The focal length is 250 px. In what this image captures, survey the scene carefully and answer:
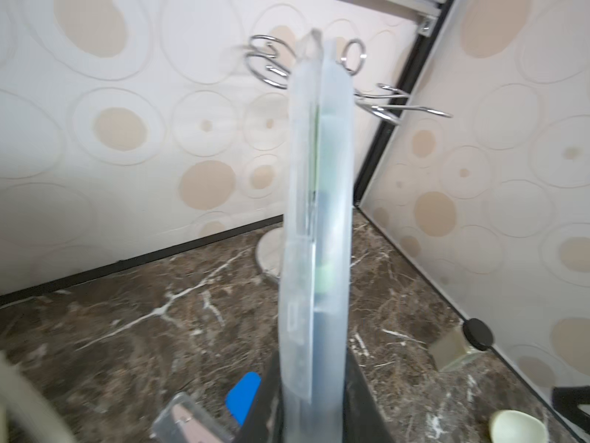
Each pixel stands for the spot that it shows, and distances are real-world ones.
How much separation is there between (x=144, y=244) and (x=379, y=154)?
22.41 inches

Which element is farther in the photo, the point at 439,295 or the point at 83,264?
the point at 439,295

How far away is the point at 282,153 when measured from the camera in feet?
1.692

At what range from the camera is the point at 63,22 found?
0.847 ft

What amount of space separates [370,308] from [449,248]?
255 millimetres

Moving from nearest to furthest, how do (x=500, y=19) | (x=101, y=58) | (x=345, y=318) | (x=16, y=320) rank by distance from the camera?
(x=345, y=318) → (x=101, y=58) → (x=16, y=320) → (x=500, y=19)

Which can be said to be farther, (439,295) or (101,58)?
(439,295)

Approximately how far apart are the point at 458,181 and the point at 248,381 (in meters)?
0.529

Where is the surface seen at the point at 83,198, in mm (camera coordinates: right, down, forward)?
(-303, -32, 376)

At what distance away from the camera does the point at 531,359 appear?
47.0cm

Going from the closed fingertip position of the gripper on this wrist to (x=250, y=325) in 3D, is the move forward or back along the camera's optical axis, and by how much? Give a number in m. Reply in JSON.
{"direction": "forward", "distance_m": 0.314}

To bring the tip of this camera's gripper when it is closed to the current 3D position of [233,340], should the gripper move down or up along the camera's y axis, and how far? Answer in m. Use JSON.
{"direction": "down", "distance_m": 0.121}

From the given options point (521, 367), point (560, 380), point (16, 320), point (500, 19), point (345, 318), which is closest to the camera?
point (345, 318)

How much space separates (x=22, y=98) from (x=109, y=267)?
26.0 centimetres

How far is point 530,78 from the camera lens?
38.2 centimetres

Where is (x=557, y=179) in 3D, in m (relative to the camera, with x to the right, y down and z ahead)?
(0.434, -0.065, 0.382)

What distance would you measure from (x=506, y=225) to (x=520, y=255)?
5.8 centimetres

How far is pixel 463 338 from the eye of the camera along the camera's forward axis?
0.363 m

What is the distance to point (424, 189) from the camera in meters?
0.579

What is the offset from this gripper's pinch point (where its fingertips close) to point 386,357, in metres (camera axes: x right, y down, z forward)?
(0.150, 0.166, 0.317)

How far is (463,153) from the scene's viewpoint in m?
0.491

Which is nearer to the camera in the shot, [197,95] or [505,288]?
[197,95]

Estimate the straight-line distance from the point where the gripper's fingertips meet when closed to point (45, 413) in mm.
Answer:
215

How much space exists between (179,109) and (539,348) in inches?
29.65

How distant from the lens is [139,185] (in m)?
0.408

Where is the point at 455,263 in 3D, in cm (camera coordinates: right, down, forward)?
(37.7, 9.1, 55.5)

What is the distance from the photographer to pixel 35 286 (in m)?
0.408
